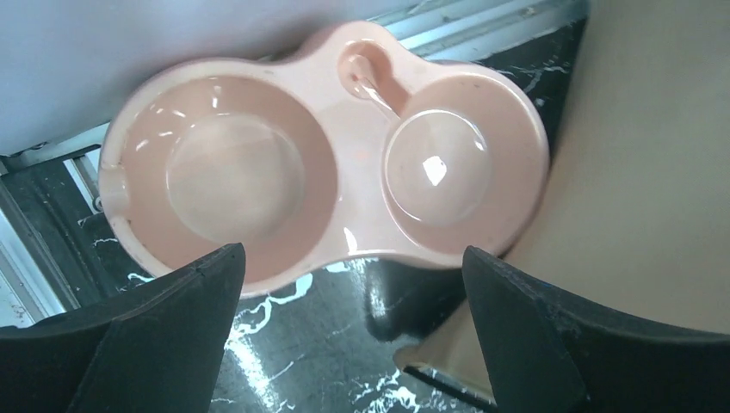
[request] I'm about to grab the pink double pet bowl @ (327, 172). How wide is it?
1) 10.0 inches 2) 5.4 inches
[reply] 2
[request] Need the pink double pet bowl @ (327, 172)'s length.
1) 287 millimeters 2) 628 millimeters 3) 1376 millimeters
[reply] 1
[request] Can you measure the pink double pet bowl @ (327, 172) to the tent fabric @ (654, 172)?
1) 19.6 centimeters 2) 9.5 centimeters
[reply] 1
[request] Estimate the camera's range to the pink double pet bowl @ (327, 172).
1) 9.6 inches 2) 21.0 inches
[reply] 1
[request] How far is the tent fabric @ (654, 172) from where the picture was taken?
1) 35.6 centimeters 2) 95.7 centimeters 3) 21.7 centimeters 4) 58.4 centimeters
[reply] 3
